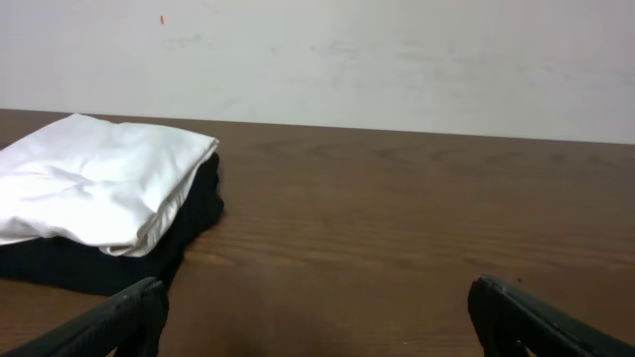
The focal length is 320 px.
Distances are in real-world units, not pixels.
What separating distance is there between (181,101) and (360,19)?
0.350 metres

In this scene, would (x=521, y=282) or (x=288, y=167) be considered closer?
(x=521, y=282)

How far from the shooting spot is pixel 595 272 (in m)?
0.348

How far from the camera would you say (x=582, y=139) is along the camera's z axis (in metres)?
0.671

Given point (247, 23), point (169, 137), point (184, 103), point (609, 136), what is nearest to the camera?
point (169, 137)

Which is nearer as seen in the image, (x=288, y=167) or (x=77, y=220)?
(x=77, y=220)

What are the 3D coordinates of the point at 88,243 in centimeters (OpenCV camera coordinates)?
(-16.9, 4.7, 23.1)

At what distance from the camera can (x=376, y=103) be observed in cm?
60.8

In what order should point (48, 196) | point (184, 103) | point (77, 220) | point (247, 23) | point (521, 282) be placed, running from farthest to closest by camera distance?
1. point (184, 103)
2. point (247, 23)
3. point (521, 282)
4. point (48, 196)
5. point (77, 220)

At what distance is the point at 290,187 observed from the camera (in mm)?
436

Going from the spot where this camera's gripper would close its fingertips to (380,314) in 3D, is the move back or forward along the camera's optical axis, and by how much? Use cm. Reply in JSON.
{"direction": "forward", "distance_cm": 18.5}

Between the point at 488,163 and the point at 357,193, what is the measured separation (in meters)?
0.269

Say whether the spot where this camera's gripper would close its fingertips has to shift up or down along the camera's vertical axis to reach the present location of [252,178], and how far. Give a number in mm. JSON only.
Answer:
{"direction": "up", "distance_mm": 35}

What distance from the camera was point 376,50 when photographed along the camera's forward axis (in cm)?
55.8

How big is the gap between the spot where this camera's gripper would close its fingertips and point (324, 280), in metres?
0.222

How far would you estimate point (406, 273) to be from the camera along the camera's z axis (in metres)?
0.324

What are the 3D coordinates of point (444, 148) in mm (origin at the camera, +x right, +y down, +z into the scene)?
(223, -56, 584)

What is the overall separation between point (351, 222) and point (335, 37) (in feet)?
1.094

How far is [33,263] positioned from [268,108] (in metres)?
0.417

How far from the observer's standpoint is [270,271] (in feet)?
1.018

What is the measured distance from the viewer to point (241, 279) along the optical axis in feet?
0.982

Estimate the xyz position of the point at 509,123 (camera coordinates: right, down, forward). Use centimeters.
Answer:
(37.9, -11.2, 64.4)

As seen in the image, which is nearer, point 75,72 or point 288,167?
point 288,167

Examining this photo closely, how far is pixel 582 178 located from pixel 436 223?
1.096 feet

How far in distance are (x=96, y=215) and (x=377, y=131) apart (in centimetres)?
48.8

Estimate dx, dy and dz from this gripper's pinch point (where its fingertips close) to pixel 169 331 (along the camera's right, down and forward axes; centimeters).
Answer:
(-11.8, 8.6, 15.5)

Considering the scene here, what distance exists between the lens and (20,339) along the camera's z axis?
235 millimetres
